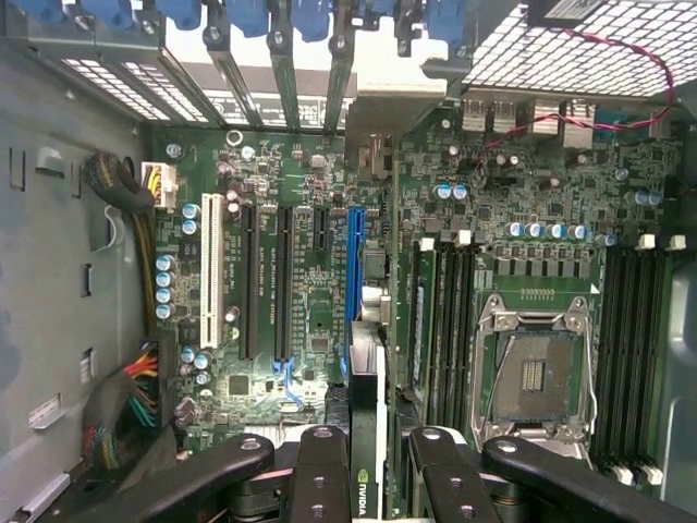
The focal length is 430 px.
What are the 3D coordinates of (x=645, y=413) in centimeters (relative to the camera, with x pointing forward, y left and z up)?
(27.6, -19.4, -9.6)

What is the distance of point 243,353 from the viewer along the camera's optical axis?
0.251m

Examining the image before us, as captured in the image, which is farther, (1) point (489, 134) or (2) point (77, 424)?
(1) point (489, 134)

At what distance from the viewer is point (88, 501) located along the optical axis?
16.2cm

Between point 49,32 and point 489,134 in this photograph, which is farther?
point 489,134

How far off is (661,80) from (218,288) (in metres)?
0.246

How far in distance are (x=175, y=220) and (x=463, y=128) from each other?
171 mm

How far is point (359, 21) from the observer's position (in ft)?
0.447

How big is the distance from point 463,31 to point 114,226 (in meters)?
0.172

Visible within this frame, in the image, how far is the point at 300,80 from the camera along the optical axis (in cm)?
16.6

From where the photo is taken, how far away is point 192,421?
0.836ft

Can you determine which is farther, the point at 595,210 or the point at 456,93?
the point at 595,210

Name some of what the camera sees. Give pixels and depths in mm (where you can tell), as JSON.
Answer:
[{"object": "open processor socket", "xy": [534, 376], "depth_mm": 269}, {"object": "gpu", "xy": [365, 409]}, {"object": "green motherboard", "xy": [310, 316], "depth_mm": 256}]

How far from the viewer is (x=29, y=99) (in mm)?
147

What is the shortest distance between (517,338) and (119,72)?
24.8 centimetres

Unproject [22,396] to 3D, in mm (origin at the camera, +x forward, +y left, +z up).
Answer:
(148, 114, -45)

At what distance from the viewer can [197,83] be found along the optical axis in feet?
0.564

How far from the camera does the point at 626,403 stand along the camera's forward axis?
274 millimetres
